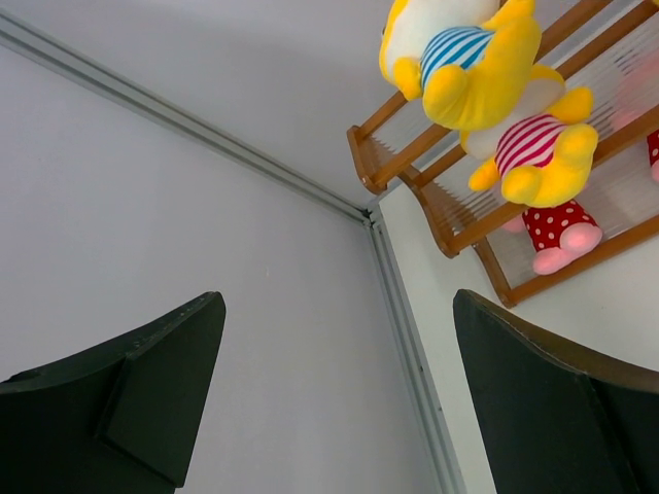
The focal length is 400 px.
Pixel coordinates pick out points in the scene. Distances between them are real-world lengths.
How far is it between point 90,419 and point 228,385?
44.6 centimetres

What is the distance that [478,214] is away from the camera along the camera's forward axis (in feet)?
1.719

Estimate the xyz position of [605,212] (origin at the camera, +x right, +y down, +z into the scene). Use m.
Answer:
(0.364, -0.047, 0.534)

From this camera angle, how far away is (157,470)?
9.5 cm

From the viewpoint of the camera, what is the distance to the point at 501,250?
629mm

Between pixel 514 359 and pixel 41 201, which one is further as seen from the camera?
pixel 41 201

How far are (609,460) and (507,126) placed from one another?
42.3 cm

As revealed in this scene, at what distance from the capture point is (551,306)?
55.2 centimetres

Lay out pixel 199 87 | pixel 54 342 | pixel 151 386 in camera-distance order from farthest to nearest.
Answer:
1. pixel 199 87
2. pixel 54 342
3. pixel 151 386

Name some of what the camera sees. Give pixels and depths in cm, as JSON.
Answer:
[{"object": "shelf", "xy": [386, 154], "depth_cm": 48.7}, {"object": "blue-striped shirt", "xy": [463, 51], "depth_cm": 31.6}]

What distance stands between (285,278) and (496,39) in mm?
459

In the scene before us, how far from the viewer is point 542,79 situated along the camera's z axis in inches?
15.95

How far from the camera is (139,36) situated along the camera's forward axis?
0.561 meters

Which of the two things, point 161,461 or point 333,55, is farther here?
point 333,55

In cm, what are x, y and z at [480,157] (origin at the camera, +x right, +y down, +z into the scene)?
(17.1, -10.5, 47.0)

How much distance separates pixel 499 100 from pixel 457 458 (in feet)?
1.655

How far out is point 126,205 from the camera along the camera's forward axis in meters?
0.519

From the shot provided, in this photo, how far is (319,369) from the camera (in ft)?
1.972
